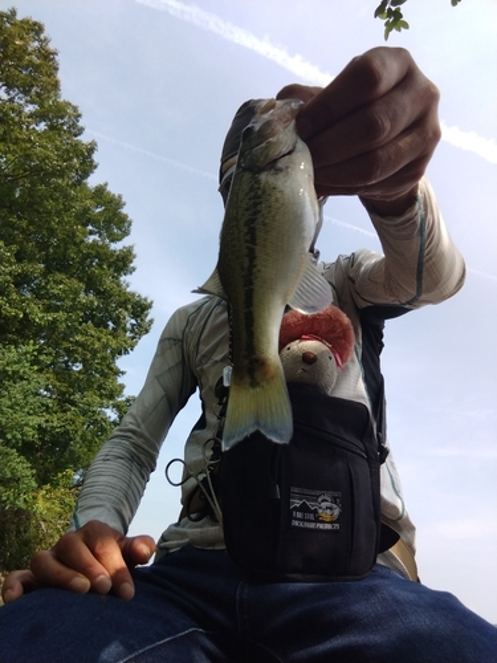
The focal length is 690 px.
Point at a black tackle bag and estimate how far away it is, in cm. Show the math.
Pixel: (308, 495)
Endpoints: (276, 580), (339, 399)
Span in pixels = sqrt((339 - 276)**2 + (580 - 399)**2) = 192 px
Actual span ~ 19.3 cm
Depth = focal length * actual span / span in pixels = 690 * 19.3 / 192 = 69.4 cm
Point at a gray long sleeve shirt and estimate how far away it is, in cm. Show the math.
Pixel: (206, 361)
Endpoints: (70, 525), (449, 239)
Span in pixels = sqrt((449 - 70)**2 + (525 - 239)**2) = 475 px
Actual span ~ 60.5 cm
Depth = focal length * actual span / span in pixels = 690 * 60.5 / 475 = 87.9 cm
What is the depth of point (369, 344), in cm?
91.0
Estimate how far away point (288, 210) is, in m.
0.60
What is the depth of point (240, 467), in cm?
71.7
